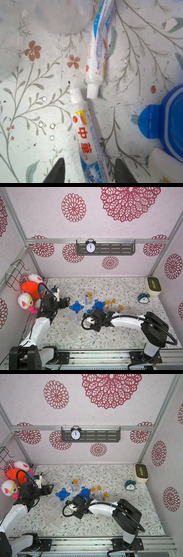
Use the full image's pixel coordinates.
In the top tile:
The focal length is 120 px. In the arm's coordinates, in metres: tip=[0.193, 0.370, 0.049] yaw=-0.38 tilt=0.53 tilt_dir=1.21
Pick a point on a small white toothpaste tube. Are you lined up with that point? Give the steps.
Small white toothpaste tube: at (86, 138)
Going straight down, the gripper lands at: (90, 157)
Offset right in the picture ≈ -0.003 m
Offset up in the picture ≈ 0.017 m
Picture right, in the arm's axes = (cos(yaw), sin(yaw)) = (cos(-0.38), sin(-0.38)) = (0.929, -0.371)
Picture up, in the arm's axes = (-sin(yaw), cos(yaw)) = (0.371, 0.929)
Move = offset right · picture right + offset up · picture up = -0.003 · (0.929, -0.371) + 0.017 · (0.371, 0.929) = (0.004, 0.017) m
New position = tip + move = (0.193, 0.370) + (0.004, 0.017) = (0.197, 0.387) m
Distance to move = √(0.004² + 0.017²) = 0.017 m
Lined up (within 0.02 m)? 0.017 < 0.02, so yes
